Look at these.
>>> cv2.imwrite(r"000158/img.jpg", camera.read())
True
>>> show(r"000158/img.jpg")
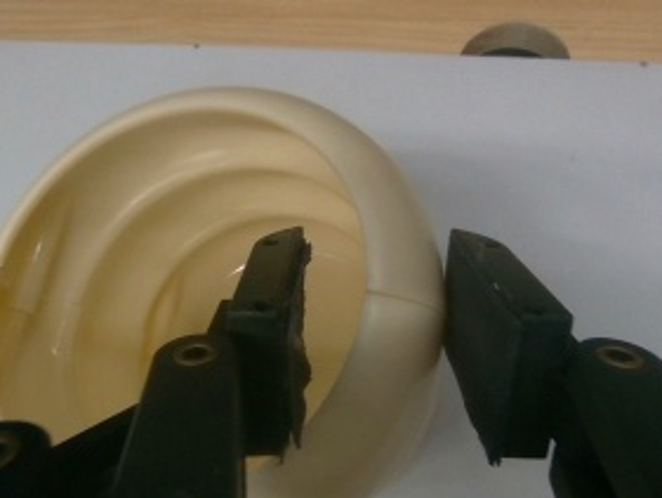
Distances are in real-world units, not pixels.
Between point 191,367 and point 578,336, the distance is 15 centimeters.
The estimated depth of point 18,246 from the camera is 10 centimeters.
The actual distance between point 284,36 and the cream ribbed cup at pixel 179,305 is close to 18 centimeters.
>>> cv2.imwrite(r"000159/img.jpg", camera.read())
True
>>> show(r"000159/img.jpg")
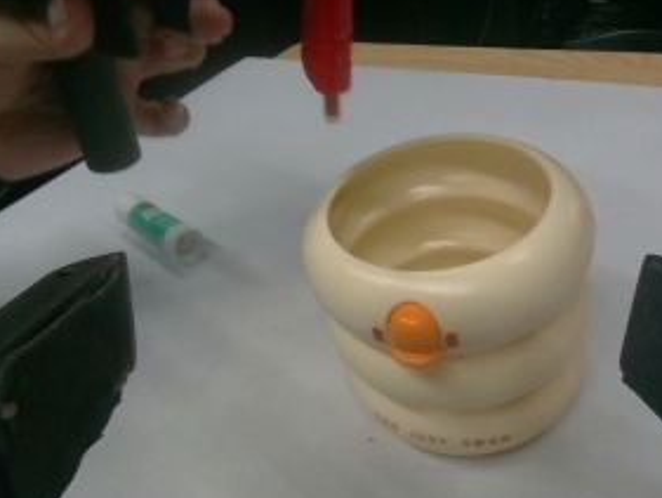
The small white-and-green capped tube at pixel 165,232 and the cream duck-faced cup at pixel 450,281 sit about 25 centimeters from each other.
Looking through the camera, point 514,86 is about 43 centimeters away.
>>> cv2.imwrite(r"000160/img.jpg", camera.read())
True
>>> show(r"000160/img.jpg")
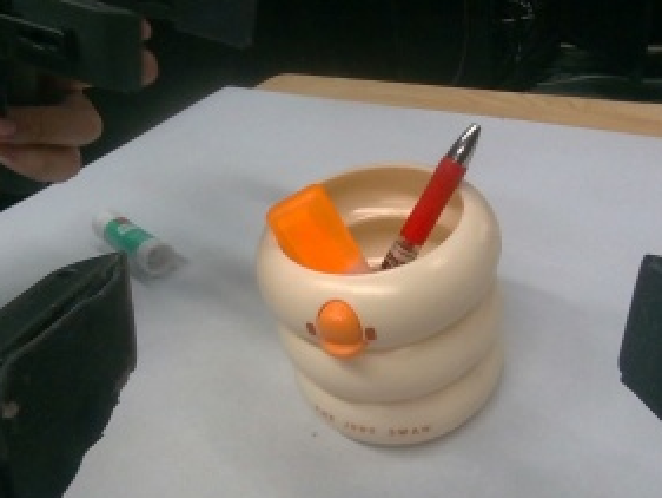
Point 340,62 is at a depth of 176 centimeters.
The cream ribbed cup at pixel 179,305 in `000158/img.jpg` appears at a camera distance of 15 centimeters.
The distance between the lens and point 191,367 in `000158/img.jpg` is 7 centimeters.
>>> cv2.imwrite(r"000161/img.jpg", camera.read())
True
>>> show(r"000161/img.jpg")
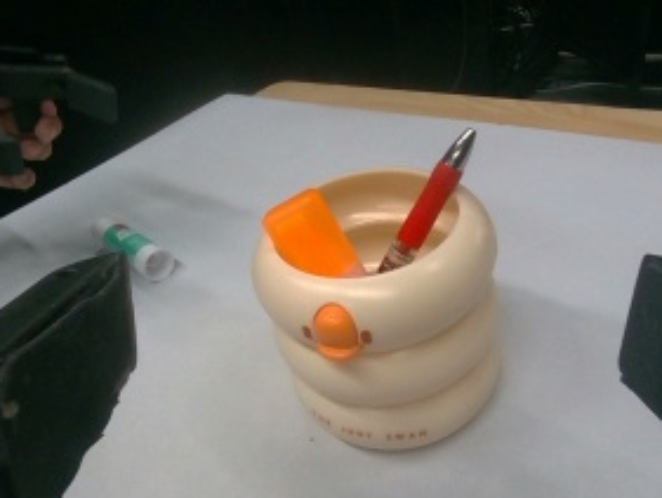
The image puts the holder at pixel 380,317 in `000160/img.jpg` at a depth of 18 centimeters.
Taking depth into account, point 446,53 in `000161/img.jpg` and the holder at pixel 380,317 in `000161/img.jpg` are 155 centimeters apart.
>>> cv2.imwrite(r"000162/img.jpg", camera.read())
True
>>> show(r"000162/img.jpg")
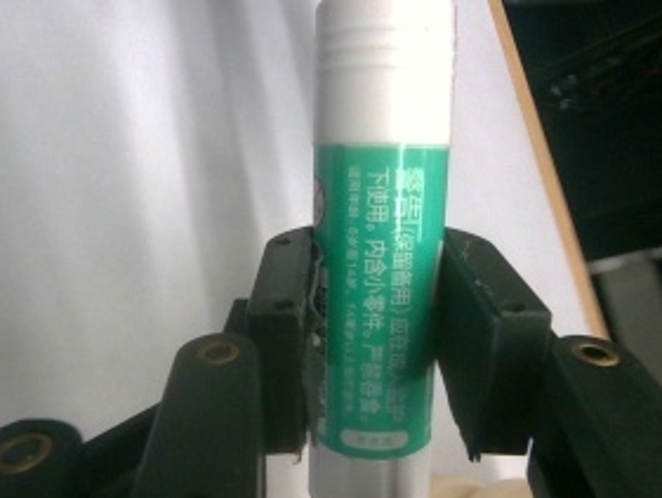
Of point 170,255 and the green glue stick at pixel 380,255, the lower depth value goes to the green glue stick at pixel 380,255.
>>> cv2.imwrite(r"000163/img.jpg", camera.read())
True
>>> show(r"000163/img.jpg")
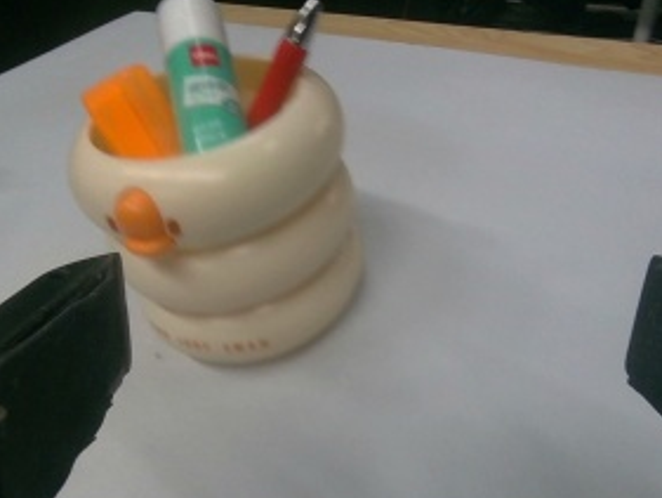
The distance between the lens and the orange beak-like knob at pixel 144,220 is 15 centimeters.
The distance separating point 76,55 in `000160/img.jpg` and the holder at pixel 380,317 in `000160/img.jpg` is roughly 13 centimeters.
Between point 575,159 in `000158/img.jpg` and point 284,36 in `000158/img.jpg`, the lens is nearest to point 575,159 in `000158/img.jpg`.
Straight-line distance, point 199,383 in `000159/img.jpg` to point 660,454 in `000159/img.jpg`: 21 centimeters.
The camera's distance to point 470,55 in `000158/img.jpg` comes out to 22 centimeters.
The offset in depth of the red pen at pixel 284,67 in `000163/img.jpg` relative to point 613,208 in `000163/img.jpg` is -7 centimeters.
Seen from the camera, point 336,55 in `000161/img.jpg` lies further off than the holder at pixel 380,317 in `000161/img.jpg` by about 156 centimeters.
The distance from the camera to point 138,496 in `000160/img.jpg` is 24 centimeters.
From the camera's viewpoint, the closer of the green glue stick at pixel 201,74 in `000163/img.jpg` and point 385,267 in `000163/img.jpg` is the green glue stick at pixel 201,74 in `000163/img.jpg`.
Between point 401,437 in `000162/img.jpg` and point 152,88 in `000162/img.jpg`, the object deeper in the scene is point 152,88 in `000162/img.jpg`.
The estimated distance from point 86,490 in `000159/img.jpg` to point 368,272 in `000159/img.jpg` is 19 centimeters.
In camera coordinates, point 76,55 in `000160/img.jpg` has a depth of 15 centimeters.
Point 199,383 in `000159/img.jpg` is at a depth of 27 centimeters.
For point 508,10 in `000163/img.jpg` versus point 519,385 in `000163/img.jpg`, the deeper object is point 508,10 in `000163/img.jpg`.
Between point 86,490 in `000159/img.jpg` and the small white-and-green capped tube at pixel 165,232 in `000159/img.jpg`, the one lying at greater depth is the small white-and-green capped tube at pixel 165,232 in `000159/img.jpg`.
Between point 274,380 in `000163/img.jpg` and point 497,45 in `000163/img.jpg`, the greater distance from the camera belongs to point 497,45 in `000163/img.jpg`.
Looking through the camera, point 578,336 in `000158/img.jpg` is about 17 centimeters away.
